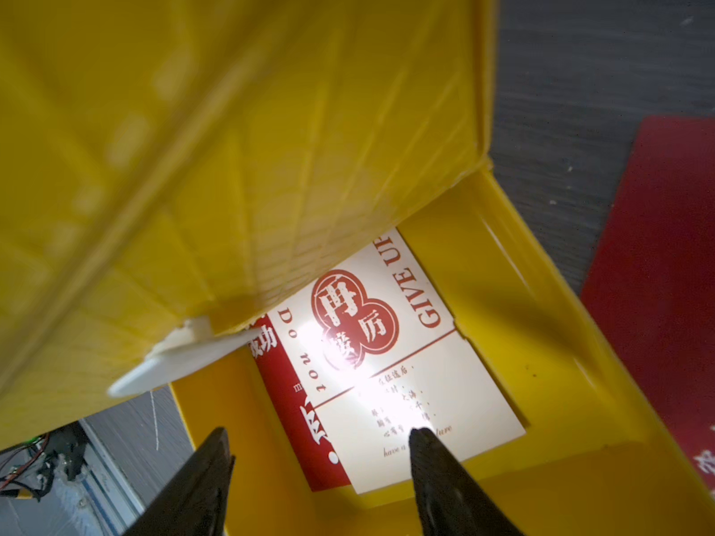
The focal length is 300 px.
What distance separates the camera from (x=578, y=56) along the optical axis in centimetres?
13.8

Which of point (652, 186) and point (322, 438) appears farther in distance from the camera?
point (322, 438)

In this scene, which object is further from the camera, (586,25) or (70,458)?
(70,458)

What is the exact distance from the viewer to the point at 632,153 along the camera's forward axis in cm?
13.2

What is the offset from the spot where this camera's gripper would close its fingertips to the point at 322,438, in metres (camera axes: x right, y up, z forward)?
(-0.015, -0.054, 0.102)

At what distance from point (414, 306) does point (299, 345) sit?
83 mm

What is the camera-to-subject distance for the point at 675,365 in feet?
0.419

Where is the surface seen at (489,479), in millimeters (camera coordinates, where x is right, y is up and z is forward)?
(65, -98, 155)

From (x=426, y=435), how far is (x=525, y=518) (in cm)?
9.0

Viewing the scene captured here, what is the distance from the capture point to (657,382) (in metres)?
0.130

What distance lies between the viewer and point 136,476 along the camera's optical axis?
0.290 m

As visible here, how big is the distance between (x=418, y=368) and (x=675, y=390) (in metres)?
0.098

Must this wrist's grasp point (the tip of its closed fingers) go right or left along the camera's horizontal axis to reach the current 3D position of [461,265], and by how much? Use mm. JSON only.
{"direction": "right", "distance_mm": 61}

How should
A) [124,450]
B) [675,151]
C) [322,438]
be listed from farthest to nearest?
[124,450]
[322,438]
[675,151]

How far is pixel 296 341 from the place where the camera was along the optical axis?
202 mm

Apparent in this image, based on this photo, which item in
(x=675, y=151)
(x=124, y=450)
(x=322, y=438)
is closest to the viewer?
(x=675, y=151)

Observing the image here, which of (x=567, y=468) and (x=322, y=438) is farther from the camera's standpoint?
(x=322, y=438)

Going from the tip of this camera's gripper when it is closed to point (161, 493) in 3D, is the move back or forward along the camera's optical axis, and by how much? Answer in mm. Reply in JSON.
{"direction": "back", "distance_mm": 31}

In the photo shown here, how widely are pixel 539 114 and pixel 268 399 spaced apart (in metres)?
0.224

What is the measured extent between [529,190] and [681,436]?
10.5 cm

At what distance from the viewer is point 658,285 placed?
129 millimetres

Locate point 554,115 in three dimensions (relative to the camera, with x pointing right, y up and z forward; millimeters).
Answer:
(86, 62, 142)

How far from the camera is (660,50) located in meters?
0.128

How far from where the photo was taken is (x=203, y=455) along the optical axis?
3.02 inches

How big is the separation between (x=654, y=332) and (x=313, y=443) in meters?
0.182

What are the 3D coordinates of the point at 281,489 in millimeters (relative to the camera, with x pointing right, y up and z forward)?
(-50, -136, 193)

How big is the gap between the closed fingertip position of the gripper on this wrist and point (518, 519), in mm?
105
